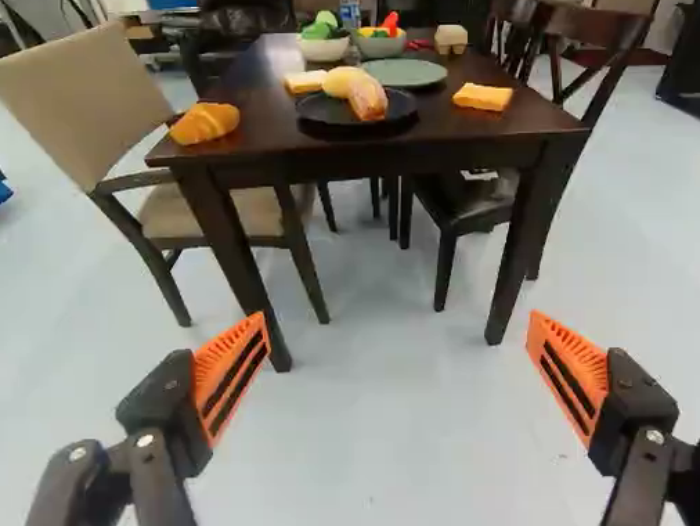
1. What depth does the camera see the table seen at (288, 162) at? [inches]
24 in
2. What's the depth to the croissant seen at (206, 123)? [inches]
24 in
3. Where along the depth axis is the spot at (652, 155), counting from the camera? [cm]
191 cm
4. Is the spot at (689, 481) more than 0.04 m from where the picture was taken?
yes
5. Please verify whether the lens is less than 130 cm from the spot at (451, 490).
yes
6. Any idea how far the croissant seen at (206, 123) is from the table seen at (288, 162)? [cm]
15 cm
